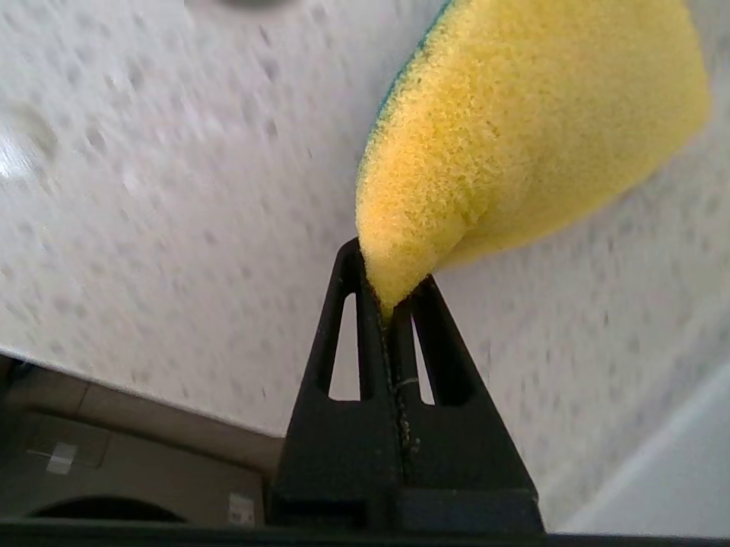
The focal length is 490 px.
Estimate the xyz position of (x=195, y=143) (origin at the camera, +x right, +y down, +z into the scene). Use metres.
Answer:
(-0.037, -0.028, 0.105)

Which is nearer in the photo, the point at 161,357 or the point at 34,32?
the point at 34,32

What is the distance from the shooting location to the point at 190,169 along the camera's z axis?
0.107m

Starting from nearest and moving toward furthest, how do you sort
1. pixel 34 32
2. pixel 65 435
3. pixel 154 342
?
pixel 34 32 < pixel 154 342 < pixel 65 435

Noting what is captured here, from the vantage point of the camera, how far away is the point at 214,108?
103 millimetres

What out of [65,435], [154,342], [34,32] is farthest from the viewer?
[65,435]

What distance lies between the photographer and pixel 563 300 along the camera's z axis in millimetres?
143

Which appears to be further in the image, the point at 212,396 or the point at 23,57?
the point at 212,396

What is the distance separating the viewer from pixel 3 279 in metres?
0.107

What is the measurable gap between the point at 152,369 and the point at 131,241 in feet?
0.118

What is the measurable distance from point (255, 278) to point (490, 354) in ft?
0.240

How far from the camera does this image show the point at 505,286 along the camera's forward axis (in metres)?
0.139

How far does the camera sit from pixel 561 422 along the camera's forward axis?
0.152 m

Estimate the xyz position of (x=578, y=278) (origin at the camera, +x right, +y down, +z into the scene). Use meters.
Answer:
(0.059, 0.001, 0.142)

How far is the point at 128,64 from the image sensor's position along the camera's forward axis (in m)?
0.096

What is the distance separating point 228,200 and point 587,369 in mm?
115

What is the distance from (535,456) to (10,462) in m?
1.213

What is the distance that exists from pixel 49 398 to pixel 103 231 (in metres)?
1.219

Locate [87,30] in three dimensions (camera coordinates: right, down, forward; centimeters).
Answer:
(-5.4, -4.8, 9.2)

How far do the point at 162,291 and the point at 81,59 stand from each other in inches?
2.09

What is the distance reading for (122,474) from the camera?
3.593ft

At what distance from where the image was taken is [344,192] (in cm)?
11.7

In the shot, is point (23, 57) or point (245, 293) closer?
point (23, 57)
